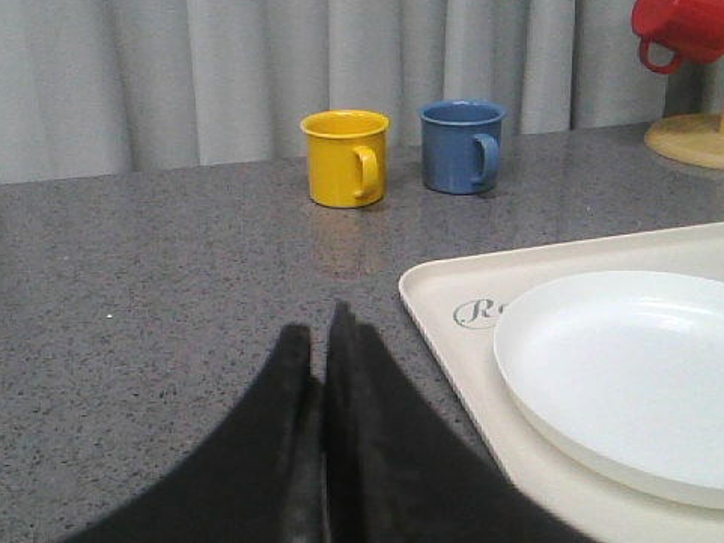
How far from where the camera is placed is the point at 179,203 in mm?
660

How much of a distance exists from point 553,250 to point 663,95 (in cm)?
40.3

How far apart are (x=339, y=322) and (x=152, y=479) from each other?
0.264m

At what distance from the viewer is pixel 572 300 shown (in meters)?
0.464

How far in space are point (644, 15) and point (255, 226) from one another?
16.07 inches

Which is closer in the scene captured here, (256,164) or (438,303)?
(438,303)

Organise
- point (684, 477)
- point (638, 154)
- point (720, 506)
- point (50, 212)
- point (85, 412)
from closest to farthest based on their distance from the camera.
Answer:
point (720, 506) → point (684, 477) → point (85, 412) → point (50, 212) → point (638, 154)

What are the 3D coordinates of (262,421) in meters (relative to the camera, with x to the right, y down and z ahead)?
(-0.012, 0.018, 0.088)

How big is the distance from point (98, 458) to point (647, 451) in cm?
26.1

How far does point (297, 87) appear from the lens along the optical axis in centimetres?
75.5

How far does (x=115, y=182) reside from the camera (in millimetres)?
716

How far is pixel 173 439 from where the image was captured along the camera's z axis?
37.7 centimetres

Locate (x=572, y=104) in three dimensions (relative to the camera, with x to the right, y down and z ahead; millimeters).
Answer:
(236, -188, 828)

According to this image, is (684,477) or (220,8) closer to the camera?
(684,477)

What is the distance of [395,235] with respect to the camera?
1.936 ft

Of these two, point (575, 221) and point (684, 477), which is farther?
point (575, 221)

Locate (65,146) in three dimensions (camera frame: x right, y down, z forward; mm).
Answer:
(-292, -123, 712)

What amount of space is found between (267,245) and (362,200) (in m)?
0.104

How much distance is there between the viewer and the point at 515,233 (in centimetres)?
58.7

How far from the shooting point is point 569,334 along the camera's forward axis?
0.447 metres

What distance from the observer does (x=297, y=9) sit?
2.353ft

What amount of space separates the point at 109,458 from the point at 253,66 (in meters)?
0.460

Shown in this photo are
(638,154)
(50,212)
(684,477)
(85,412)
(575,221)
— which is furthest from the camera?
(638,154)
